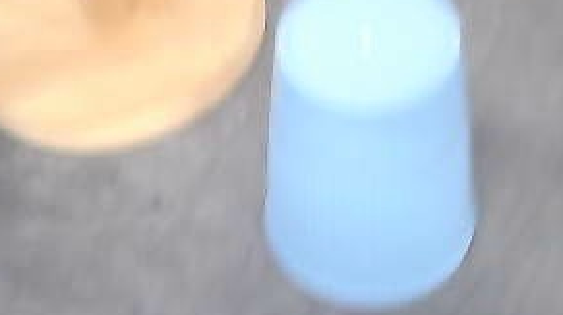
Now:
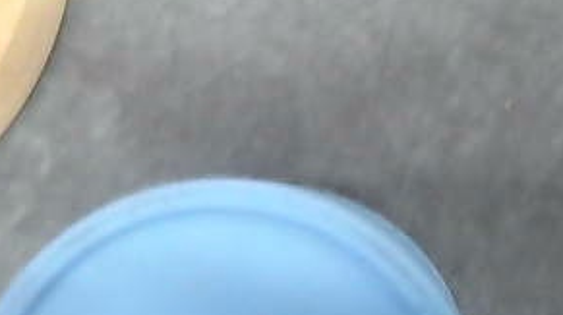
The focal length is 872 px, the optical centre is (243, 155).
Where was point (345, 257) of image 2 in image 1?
out of view
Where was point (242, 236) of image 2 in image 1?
out of view
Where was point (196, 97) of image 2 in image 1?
hidden
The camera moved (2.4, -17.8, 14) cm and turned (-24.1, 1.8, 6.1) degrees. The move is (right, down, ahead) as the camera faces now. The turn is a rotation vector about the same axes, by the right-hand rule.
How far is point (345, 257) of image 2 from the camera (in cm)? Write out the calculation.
Same point in image 1: out of view, so can't triangulate
Depth: about 9.3 cm
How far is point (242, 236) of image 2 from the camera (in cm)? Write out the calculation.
Same point in image 1: out of view, so can't triangulate
Depth: about 9.5 cm
